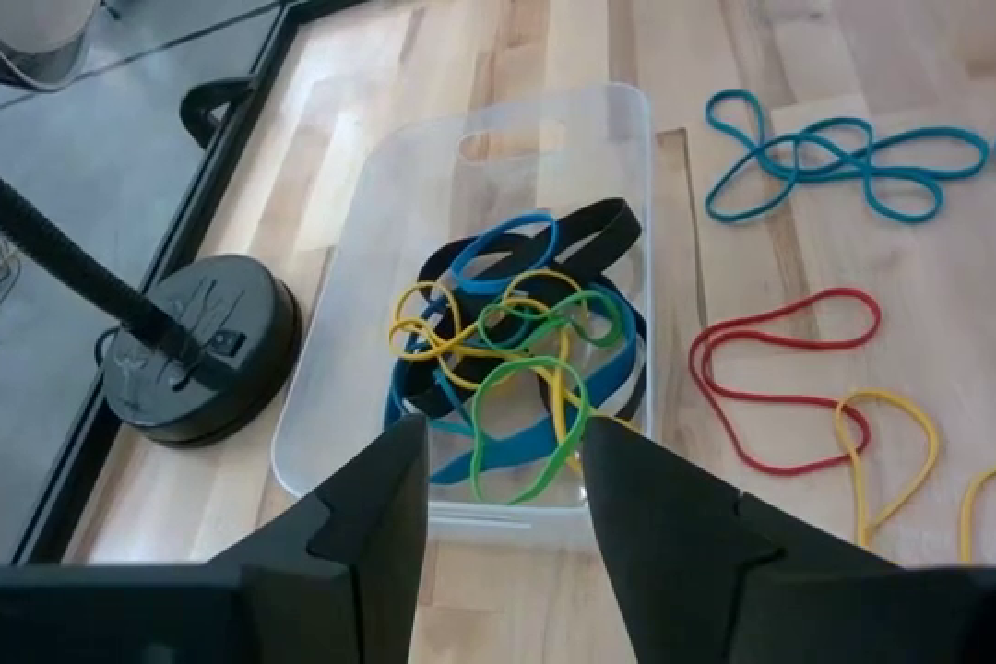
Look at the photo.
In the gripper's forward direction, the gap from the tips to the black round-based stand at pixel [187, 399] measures 0.206m.
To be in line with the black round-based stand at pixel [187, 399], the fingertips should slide 0.160m to the left.
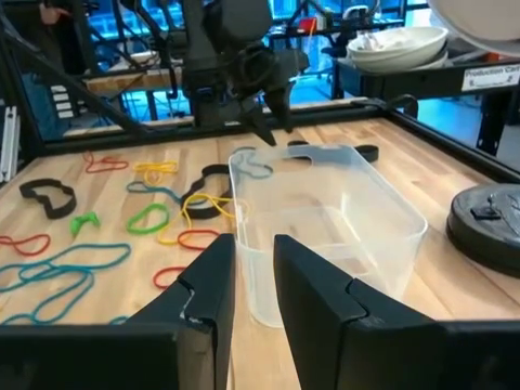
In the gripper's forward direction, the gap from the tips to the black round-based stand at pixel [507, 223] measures 0.193m.
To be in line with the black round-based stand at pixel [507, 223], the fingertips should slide 0.244m to the right.
